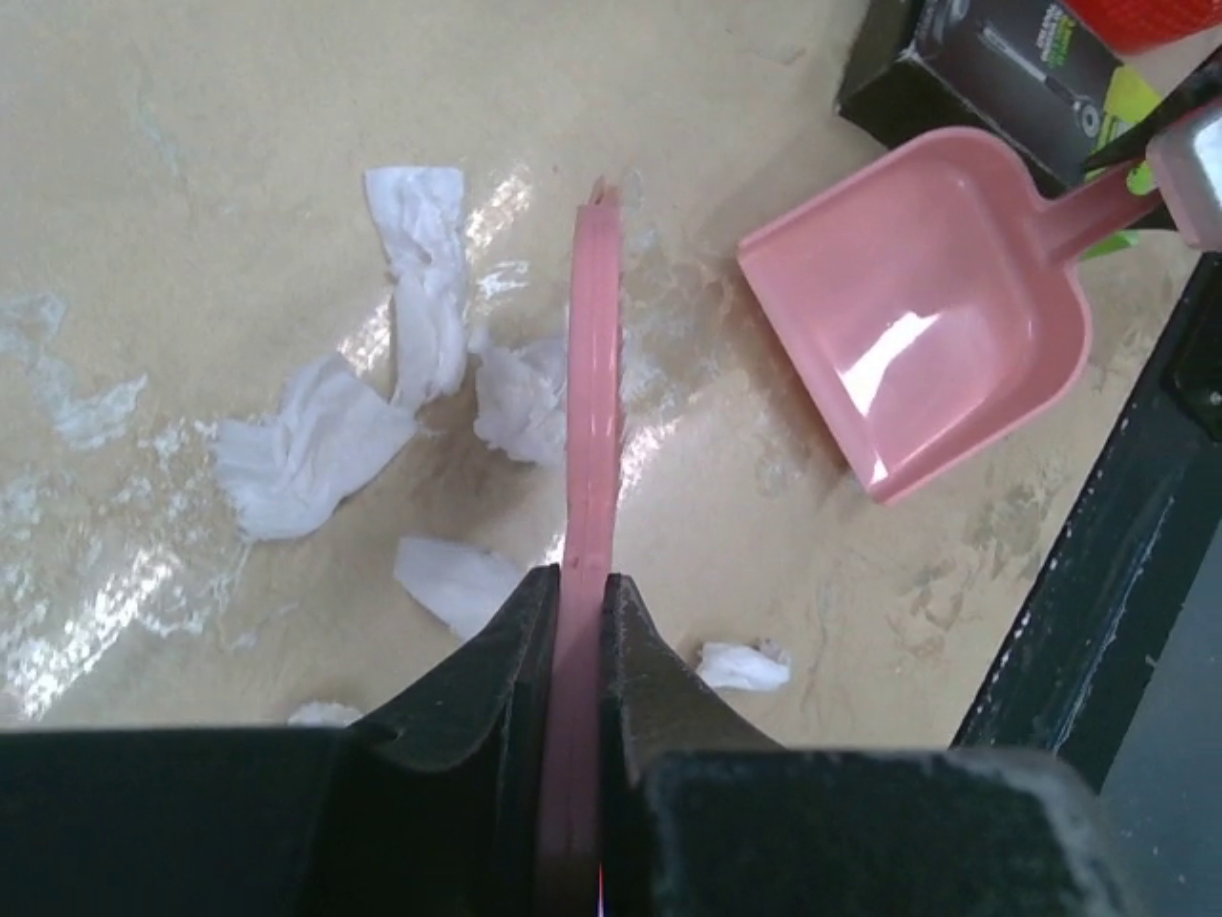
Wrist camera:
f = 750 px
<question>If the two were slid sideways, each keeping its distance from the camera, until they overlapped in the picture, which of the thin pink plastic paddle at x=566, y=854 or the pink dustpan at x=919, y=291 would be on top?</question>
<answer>the thin pink plastic paddle</answer>
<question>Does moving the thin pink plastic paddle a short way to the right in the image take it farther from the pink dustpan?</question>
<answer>no</answer>
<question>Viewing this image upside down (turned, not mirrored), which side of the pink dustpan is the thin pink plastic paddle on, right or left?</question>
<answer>right</answer>
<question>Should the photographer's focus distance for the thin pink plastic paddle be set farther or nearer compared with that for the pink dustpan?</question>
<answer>nearer</answer>
